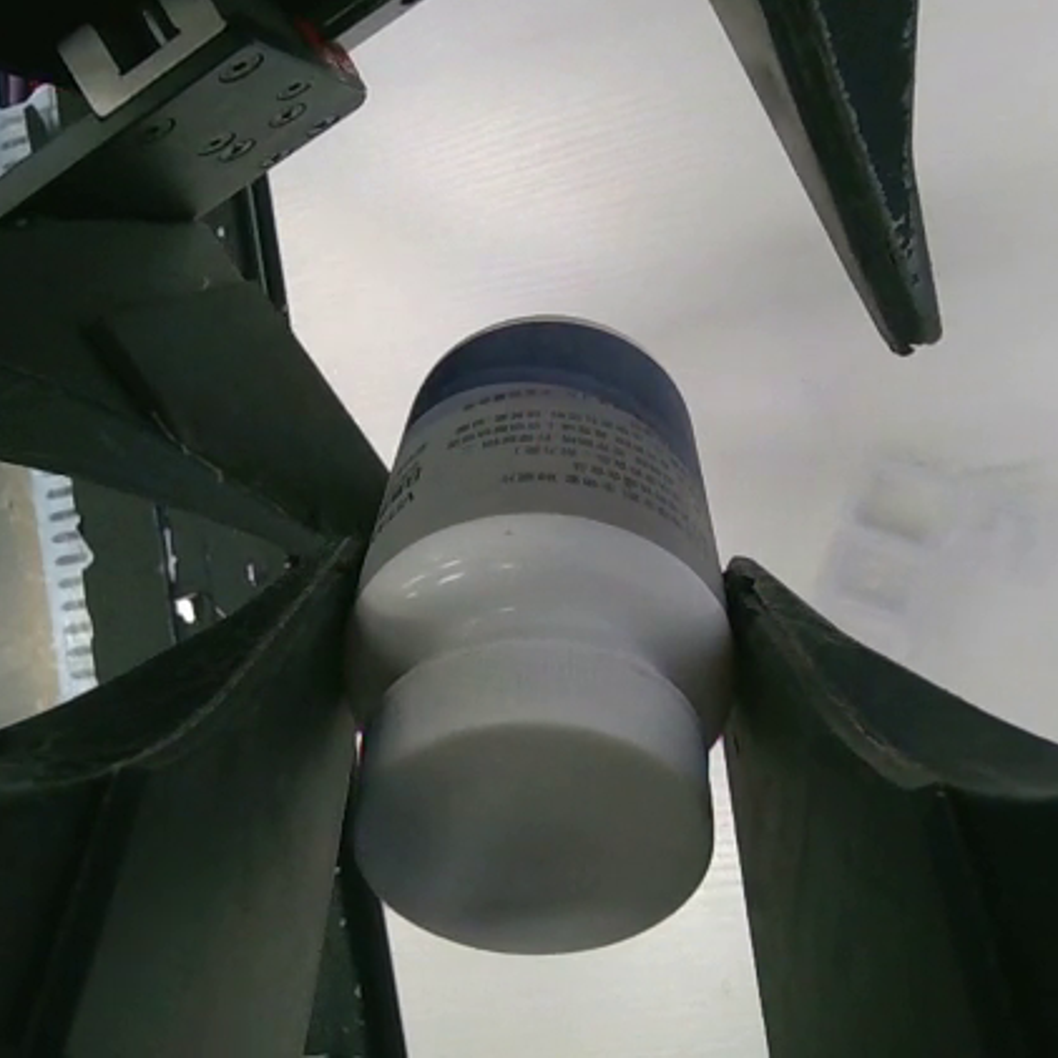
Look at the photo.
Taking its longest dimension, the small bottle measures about 3.5 inches.
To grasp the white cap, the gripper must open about 1.4 inches.
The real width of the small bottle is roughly 1.8 inches.
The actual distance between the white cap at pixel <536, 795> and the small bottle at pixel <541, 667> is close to 0.5 inches.
